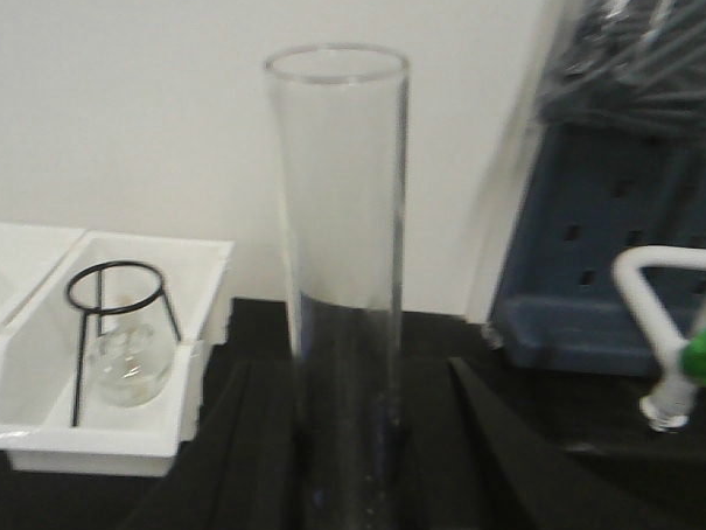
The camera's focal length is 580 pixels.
**Determine whether the surface at (463, 36) is located at a distance greater than 87 cm from the camera.**
no

**closer one? the surface at (512, 117) / the surface at (7, 522)
Use a full sentence.**
In the depth comparison of the surface at (512, 117) and the surface at (7, 522), the closer one is the surface at (7, 522).

**The surface at (568, 148) is less than 100 cm from camera, true?**
yes

**whats closer to the camera the surface at (148, 231) or the surface at (656, 316)
Use a full sentence.**
Weighing the surface at (148, 231) against the surface at (656, 316) for camera distance, the nearer is the surface at (656, 316).

**What depth would a depth sensor at the camera report for the surface at (317, 339)? Use a full sentence.**
Relative to the camera, the surface at (317, 339) sits at a depth of 9.5 cm.

**how far is it the surface at (656, 316) to the surface at (317, 339)
Use a full sentence.**
The actual distance between the surface at (656, 316) and the surface at (317, 339) is close to 41.0 cm.

